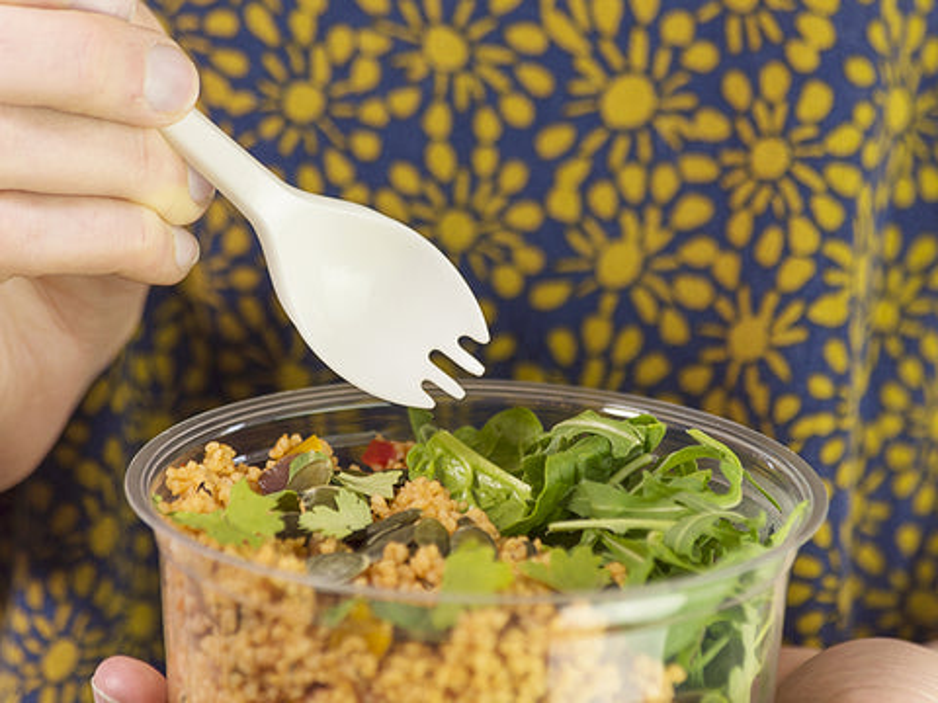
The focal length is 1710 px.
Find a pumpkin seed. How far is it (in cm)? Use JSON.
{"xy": [337, 567], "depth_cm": 28.0}
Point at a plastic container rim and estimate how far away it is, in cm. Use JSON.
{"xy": [536, 391], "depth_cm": 36.1}
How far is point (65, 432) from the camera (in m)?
0.415
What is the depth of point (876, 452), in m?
0.410
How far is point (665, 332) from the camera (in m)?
0.404
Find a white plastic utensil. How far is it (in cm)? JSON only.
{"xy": [346, 276], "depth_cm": 34.0}
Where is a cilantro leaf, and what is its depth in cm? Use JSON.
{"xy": [239, 518], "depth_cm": 28.7}
